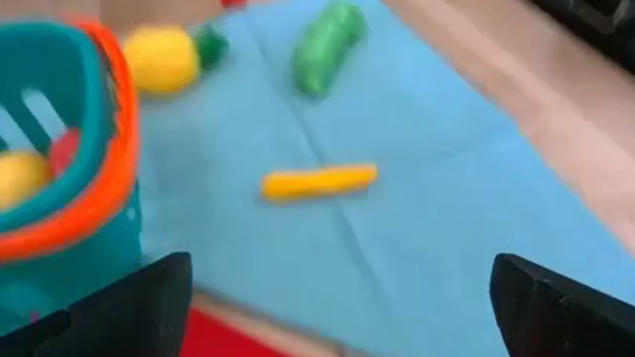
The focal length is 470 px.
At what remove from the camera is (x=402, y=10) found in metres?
0.385

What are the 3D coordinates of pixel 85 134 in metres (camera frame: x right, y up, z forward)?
(-0.098, 0.018, 0.196)

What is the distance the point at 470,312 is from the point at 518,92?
0.518 ft

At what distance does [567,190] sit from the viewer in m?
0.244

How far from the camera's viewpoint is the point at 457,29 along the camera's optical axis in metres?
0.357

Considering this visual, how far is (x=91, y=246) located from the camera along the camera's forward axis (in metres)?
0.201

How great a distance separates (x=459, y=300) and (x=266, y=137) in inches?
6.26

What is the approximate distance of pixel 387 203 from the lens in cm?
25.6

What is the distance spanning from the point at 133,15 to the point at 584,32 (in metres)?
0.384

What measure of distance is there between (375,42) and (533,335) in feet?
0.981

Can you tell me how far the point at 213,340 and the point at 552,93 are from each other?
0.245m

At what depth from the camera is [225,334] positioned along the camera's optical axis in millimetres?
219

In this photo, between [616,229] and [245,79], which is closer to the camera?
[616,229]

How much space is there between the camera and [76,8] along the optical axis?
486 mm

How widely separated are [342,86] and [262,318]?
17.4cm

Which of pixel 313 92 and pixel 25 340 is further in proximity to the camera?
pixel 313 92

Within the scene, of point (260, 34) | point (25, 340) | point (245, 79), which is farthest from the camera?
point (260, 34)

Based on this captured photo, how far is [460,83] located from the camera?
0.314 m

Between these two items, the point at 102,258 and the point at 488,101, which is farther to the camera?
the point at 488,101

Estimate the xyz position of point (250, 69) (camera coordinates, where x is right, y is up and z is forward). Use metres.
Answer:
(-0.051, 0.083, 0.362)

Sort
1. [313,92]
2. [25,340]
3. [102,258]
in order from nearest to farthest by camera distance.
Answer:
[25,340] < [102,258] < [313,92]

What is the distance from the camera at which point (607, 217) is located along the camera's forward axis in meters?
0.232

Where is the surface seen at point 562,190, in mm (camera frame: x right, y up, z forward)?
(125, -6, 245)
